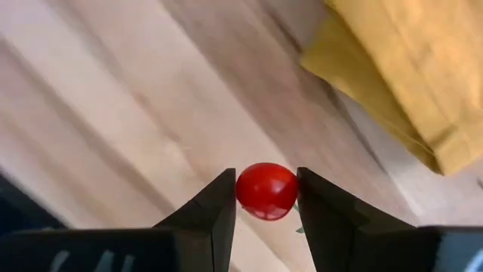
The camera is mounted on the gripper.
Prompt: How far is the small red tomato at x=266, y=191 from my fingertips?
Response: 0.5 in

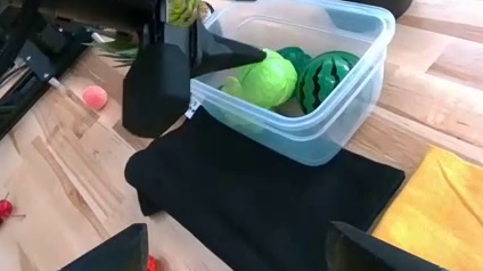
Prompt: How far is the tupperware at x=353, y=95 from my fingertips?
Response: 8.0 in

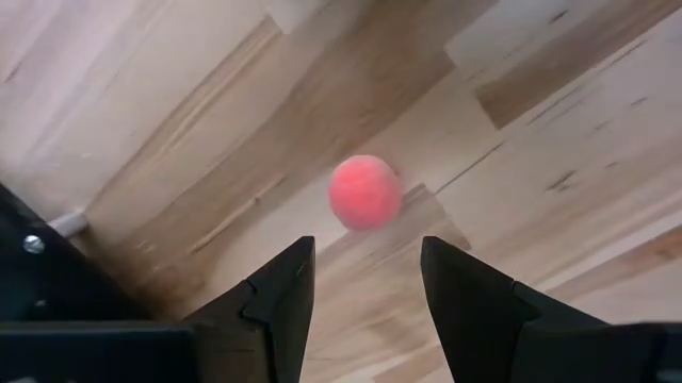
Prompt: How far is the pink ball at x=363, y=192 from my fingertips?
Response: 2.3 in

